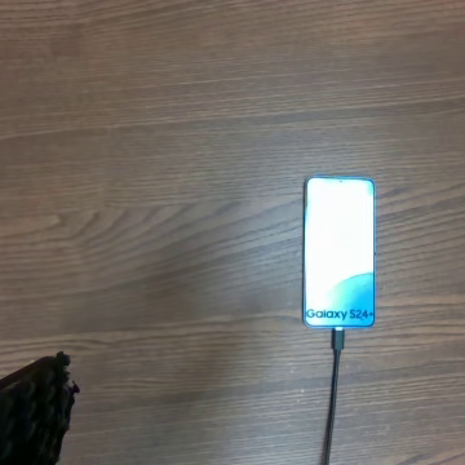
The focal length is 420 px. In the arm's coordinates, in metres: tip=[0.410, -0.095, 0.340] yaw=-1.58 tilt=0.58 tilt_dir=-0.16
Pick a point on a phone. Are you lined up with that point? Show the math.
Phone: at (340, 198)
Going straight down, the gripper lands at: (235, 305)
Error right in the picture ≈ 0.109 m
Error up in the picture ≈ 0.114 m
Picture right, in the arm's axes = (cos(yaw), sin(yaw)) = (cos(-1.58), sin(-1.58)) = (-0.009, -1.000)
Picture up, in the arm's axes = (-sin(yaw), cos(yaw)) = (1.000, -0.009)
Move = error right × picture right + error up × picture up = 0.109 × (-0.009, -1.000) + 0.114 × (1.000, -0.009) = (0.113, -0.110) m
Target = tip + move = (0.410, -0.095) + (0.113, -0.110) = (0.523, -0.205) m
Distance to move = √(0.113² + (-0.110)²) = 0.158 m
Lined up (within 0.02 m)? 0.158 ≥ 0.02, so no
